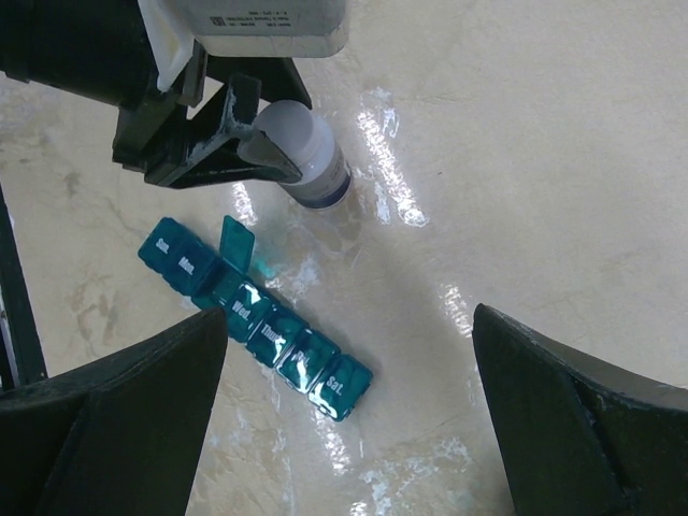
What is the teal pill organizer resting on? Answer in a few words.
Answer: A shiny beige surface.
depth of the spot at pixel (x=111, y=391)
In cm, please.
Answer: 7.7 cm
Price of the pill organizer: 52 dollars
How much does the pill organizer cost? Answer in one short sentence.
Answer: The pill organizer costs 52 dollars.
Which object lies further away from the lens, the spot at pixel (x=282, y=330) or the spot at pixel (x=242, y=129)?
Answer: the spot at pixel (x=282, y=330)
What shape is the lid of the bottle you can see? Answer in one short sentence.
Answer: The bottle's lid is round.
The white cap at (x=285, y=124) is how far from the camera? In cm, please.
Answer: 24.4 cm
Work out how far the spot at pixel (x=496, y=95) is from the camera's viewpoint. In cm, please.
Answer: 31.6 cm
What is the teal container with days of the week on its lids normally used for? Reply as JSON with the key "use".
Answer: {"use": "sorting and storing pills by day of the week"}
